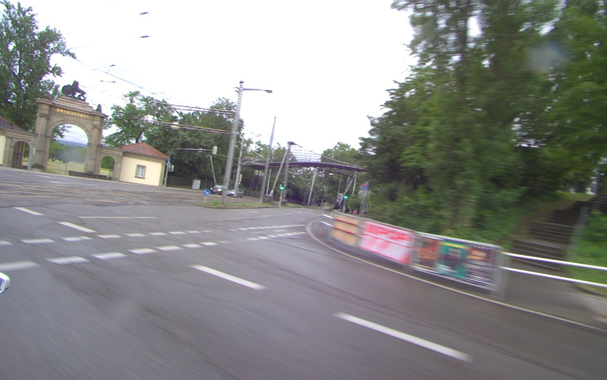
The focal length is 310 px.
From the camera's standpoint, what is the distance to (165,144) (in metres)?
50.5

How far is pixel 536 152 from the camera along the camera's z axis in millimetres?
18653

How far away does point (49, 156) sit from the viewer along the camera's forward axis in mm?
37868

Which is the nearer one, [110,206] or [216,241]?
[216,241]

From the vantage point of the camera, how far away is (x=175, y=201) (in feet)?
70.7

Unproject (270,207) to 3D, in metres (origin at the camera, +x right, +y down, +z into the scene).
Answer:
(-3.46, 1.77, 32.99)

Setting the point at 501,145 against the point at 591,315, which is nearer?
the point at 591,315

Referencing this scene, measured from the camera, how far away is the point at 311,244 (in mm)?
10972

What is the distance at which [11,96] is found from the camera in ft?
161

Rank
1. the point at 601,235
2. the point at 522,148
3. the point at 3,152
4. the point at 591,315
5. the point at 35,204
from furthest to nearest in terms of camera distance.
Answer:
the point at 3,152
the point at 522,148
the point at 601,235
the point at 35,204
the point at 591,315

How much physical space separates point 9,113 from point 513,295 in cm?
6481

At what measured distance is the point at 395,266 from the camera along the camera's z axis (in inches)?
349

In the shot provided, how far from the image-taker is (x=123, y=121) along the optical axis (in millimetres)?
62365

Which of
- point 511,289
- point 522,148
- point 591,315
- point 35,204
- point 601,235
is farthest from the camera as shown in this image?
point 522,148

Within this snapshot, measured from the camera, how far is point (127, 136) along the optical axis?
5770cm

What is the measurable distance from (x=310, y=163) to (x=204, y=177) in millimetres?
20817

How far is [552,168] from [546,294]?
1374 cm

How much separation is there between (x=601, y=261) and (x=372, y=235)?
822 cm

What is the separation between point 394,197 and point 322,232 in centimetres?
923

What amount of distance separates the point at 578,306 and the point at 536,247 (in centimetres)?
636

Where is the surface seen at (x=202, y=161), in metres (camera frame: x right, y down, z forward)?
(-15.57, -4.24, 48.57)

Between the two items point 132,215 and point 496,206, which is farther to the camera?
point 496,206

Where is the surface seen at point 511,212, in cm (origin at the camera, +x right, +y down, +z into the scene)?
(1097, 112, 1647)
